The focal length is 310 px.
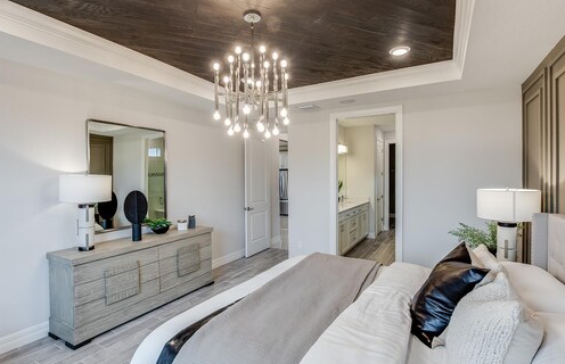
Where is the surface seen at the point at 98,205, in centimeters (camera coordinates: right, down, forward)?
(-190, 24, 312)

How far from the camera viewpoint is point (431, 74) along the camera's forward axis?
3456mm

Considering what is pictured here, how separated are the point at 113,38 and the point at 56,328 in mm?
2539

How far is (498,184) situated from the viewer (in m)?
3.63

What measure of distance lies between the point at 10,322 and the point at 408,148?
4445 mm

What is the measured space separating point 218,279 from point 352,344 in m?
3.13

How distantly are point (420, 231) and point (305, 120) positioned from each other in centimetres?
219

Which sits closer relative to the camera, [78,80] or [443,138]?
[78,80]

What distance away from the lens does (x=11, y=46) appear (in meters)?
2.25

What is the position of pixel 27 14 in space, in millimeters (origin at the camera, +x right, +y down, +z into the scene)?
(-1768, -1162, 2128)

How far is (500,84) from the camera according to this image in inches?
138

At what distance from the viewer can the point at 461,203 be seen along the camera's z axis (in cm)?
379

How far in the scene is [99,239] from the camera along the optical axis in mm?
3120

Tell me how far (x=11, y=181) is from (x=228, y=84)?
198 centimetres

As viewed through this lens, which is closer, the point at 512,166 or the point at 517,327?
the point at 517,327

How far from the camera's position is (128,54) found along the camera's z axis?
2.84 m

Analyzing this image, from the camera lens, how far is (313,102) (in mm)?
4186

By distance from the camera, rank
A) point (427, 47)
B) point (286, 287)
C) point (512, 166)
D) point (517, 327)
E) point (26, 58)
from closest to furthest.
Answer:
1. point (517, 327)
2. point (286, 287)
3. point (26, 58)
4. point (427, 47)
5. point (512, 166)

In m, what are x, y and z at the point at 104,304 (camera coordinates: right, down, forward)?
(-1.58, 1.09, 2.66)

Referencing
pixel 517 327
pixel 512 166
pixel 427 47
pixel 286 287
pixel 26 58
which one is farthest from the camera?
pixel 512 166

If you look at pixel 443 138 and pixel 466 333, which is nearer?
pixel 466 333

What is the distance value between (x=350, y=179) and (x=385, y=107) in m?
3.10

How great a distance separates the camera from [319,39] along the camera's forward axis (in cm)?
271
